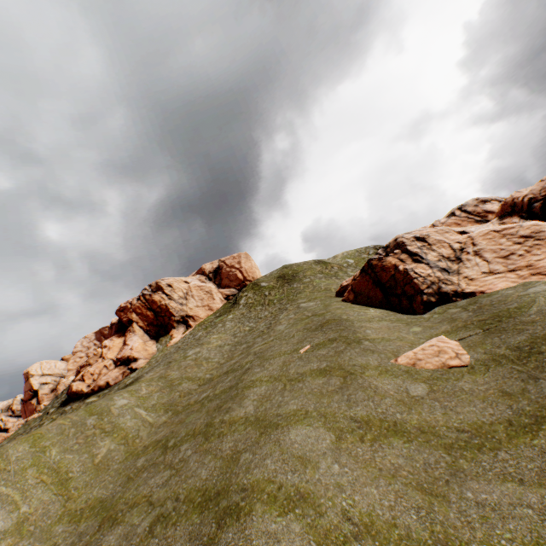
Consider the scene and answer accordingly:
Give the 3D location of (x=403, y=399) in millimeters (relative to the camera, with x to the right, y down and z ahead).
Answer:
(4872, 4713, 10156)

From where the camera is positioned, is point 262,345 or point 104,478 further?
point 262,345

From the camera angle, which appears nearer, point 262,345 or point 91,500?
point 91,500

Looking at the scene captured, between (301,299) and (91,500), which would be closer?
(91,500)

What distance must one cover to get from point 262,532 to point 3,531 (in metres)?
12.0

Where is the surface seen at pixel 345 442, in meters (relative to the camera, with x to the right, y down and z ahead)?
(2.37, 5.49, 8.85)

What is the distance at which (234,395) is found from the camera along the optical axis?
14.9m

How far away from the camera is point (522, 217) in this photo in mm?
20016

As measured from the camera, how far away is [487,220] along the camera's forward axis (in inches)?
1452

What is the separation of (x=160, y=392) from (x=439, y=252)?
24.1 m

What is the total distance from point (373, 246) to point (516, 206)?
80.9ft

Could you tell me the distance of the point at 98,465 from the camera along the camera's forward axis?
14.1m

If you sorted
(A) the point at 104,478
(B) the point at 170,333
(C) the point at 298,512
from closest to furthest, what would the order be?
(C) the point at 298,512
(A) the point at 104,478
(B) the point at 170,333

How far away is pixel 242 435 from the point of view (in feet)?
36.5

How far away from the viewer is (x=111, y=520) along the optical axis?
1012 cm

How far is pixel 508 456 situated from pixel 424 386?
3683 mm

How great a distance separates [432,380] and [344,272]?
29.9 meters

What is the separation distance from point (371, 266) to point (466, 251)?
698 cm

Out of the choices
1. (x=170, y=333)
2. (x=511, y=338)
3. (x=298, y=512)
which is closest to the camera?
(x=298, y=512)

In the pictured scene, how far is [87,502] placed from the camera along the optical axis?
11992 millimetres

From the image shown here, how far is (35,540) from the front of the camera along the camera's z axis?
420 inches

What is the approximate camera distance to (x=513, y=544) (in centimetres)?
526

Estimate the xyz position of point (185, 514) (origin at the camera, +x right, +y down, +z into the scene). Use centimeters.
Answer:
(-275, 761, 859)
